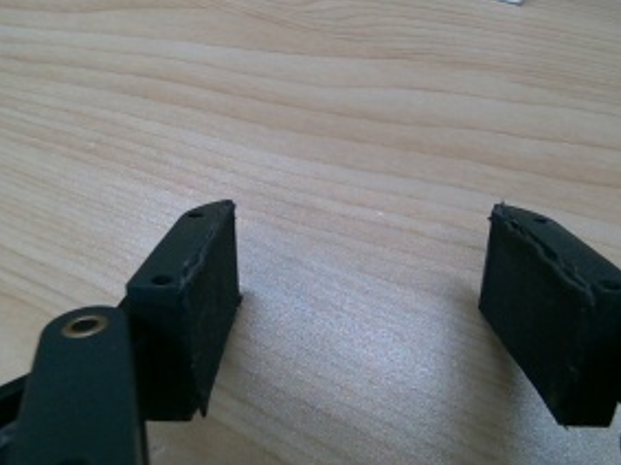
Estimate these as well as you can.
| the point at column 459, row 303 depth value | 0.11m. |
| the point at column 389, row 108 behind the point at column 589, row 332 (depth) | 0.08m. |
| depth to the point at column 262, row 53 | 0.16m. |
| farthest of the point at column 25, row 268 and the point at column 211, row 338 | The point at column 25, row 268. |
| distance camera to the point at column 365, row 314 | 0.11m. |
